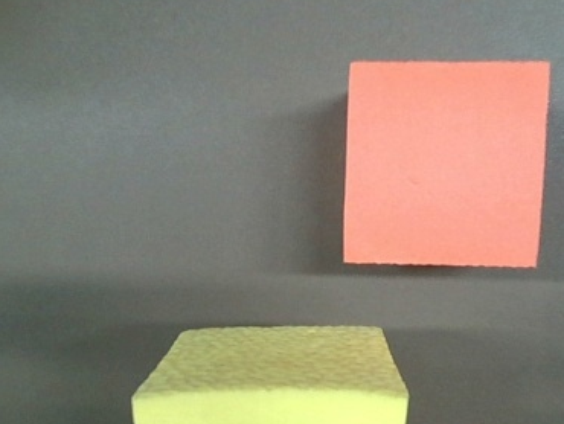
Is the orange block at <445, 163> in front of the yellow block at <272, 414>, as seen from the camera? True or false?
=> False.
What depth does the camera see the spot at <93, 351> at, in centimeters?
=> Around 26.2 centimeters.
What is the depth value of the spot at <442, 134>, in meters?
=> Around 0.177 meters.
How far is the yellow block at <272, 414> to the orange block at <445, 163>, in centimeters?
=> Around 9.7 centimeters.
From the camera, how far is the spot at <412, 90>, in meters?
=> Around 0.178 meters.
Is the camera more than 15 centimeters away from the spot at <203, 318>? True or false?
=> True.
